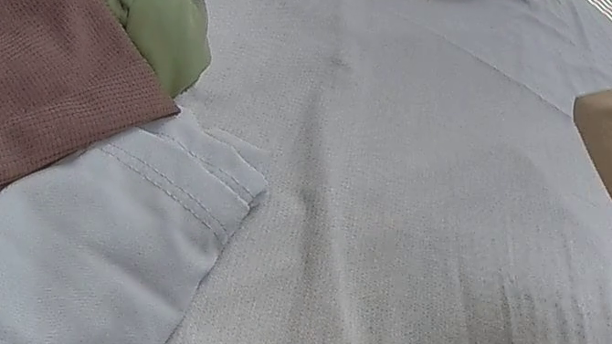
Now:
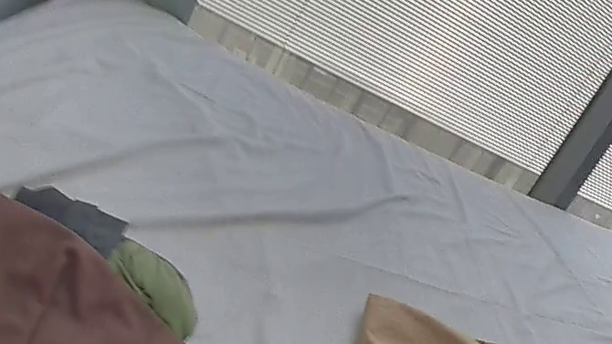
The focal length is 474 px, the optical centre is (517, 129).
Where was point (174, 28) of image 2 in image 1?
out of view
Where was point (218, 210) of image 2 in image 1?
out of view
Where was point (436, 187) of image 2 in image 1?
[556, 4]
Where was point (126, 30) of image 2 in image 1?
out of view
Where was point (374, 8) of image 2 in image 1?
out of view
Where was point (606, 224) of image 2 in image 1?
out of view
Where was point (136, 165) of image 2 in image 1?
out of view
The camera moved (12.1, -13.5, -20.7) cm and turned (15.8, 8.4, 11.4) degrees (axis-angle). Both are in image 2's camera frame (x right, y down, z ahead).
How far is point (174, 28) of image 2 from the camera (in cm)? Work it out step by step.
In image 1: out of view, so can't triangulate
Estimated depth ≈ 102.0 cm
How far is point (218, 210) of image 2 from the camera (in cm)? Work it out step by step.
In image 1: out of view, so can't triangulate
Estimated depth ≈ 62.1 cm
